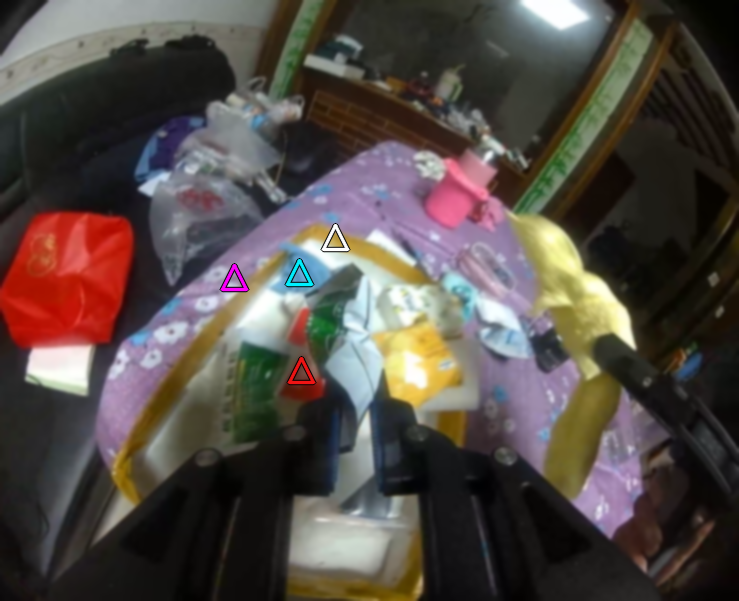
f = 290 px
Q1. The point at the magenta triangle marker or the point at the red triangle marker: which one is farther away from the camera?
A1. the point at the magenta triangle marker

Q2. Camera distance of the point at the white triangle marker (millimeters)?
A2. 305 mm

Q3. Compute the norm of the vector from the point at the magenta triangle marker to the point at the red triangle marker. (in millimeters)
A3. 130 mm

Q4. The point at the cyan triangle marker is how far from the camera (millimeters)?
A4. 246 mm

